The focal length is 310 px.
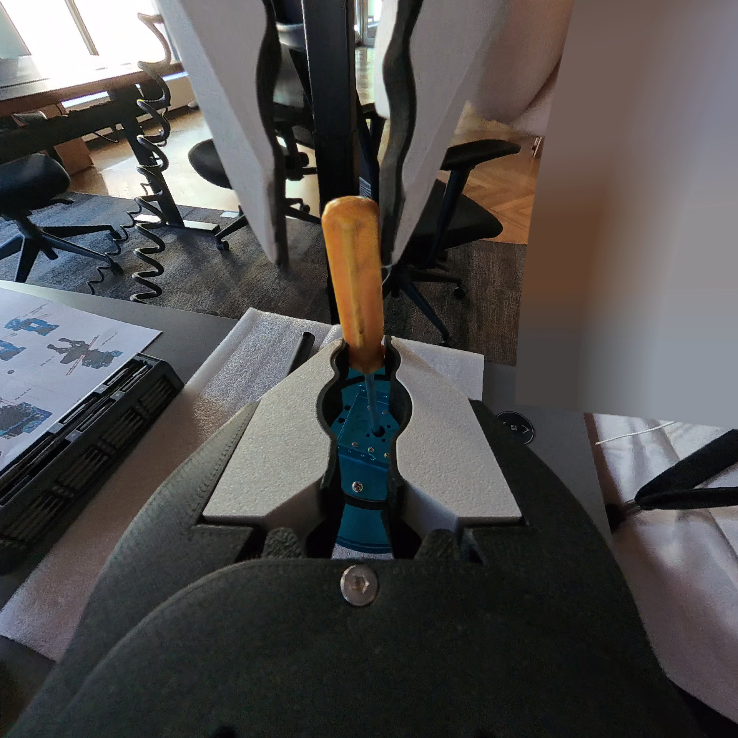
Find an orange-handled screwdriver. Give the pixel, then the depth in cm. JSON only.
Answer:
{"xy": [353, 280], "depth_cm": 10.0}

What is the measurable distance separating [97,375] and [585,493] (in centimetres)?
46.0

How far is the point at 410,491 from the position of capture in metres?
0.069

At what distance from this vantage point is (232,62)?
66mm

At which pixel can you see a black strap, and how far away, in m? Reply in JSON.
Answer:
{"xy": [687, 470], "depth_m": 0.211}

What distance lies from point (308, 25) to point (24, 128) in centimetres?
116.2

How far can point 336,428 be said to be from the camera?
192 millimetres

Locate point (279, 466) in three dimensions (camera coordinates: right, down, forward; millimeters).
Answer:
(-22, 24, 75)

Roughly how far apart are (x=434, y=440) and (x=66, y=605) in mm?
270

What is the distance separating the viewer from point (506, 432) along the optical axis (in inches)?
3.29

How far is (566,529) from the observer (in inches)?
2.41

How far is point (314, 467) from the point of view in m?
0.075

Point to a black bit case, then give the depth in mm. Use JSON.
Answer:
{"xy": [79, 431], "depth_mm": 233}

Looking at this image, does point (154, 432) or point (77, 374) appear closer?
point (154, 432)

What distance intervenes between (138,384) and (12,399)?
14.3 centimetres

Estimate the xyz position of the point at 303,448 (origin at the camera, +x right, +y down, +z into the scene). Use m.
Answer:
(-0.017, 0.020, 0.079)

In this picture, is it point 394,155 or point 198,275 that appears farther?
point 198,275

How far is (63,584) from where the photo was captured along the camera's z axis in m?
0.202

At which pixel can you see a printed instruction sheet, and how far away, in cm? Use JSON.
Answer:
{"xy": [60, 351], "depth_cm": 33.2}

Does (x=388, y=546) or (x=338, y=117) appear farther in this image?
(x=338, y=117)

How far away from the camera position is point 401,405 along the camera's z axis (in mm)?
101
